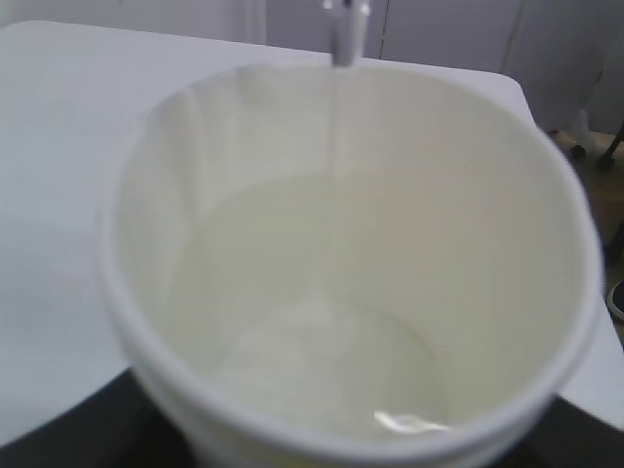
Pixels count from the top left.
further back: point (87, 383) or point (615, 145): point (615, 145)
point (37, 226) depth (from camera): 30.5 cm
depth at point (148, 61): 50.8 cm
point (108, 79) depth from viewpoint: 47.1 cm
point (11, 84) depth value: 45.1 cm
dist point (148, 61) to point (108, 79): 5.4 cm
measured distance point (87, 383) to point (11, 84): 35.1 cm
